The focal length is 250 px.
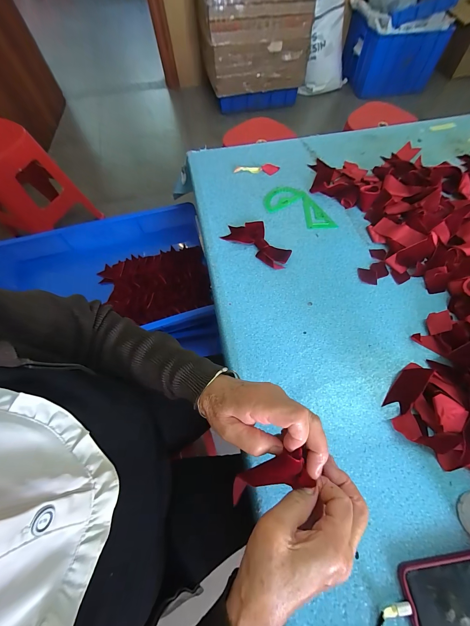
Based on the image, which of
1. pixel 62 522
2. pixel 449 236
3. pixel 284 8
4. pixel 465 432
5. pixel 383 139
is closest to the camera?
pixel 62 522

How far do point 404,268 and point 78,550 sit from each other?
1.934 feet

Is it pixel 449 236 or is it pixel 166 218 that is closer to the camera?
pixel 449 236

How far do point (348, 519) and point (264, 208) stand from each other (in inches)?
21.83

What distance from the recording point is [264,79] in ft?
6.13

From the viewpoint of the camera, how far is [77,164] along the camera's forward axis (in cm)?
183.4

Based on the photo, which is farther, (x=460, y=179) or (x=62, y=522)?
(x=460, y=179)

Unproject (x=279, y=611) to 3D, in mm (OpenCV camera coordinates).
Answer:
(32, 212, 162)

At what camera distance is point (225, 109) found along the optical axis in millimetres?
1962

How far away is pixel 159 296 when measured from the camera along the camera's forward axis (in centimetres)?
73.6

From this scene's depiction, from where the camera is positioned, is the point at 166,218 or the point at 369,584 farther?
the point at 166,218

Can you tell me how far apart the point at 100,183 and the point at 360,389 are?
2.04 meters

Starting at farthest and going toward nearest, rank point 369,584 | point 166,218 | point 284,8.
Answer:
point 284,8
point 166,218
point 369,584

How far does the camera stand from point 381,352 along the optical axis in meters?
0.41

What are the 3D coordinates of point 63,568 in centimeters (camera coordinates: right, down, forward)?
(-11.3, 17.1, 16.5)

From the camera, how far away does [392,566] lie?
0.28 metres

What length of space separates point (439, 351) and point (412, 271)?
0.551 feet

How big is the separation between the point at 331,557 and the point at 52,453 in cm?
22.0

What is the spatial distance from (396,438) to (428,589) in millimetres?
165

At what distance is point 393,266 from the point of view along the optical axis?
47.8 centimetres

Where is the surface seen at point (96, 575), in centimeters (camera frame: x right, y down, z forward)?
(-9.6, 18.6, 17.2)

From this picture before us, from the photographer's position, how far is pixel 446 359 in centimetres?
39.3

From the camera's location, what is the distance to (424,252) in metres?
0.47
